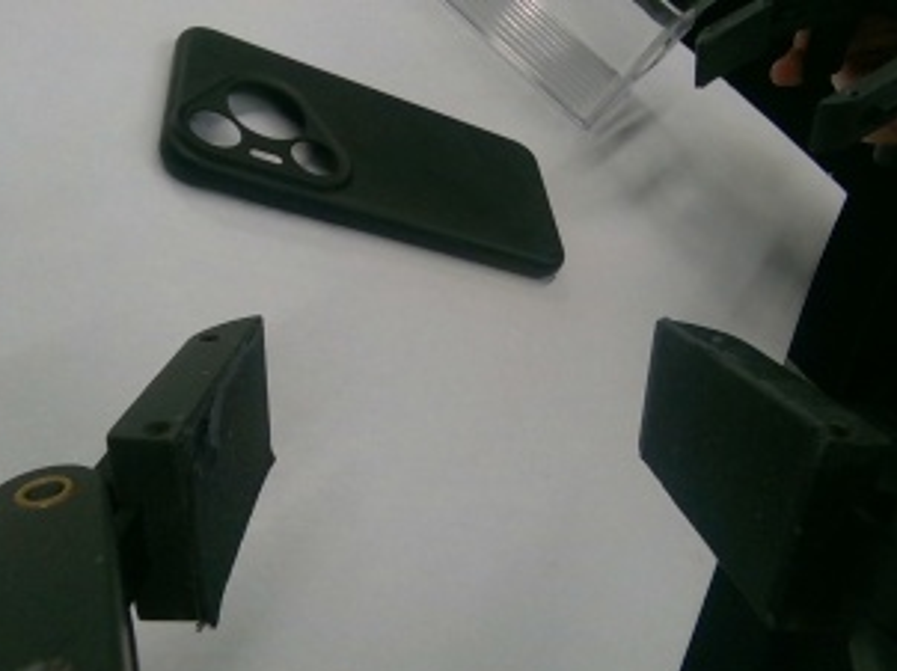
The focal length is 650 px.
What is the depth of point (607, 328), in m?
0.277
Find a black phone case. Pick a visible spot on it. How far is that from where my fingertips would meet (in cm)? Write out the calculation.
Where the fingertips would meet: at (449, 368), depth ≈ 11.2 cm
Black phone case: at (390, 170), depth ≈ 25.1 cm
Forward = object depth - fingertip depth = 25.1 - 11.2 = 13.9 cm
Right of the fingertips ≈ -1.1 cm
Down from the fingertips ≈ -7.5 cm
Straight-line distance = sqrt(forward^2 + right^2 + down^2) = sqrt(13.9^2 + (-1.1)^2 + (-7.5)^2) = 15.8 cm
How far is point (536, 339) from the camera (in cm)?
25.2
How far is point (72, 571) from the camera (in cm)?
5.7
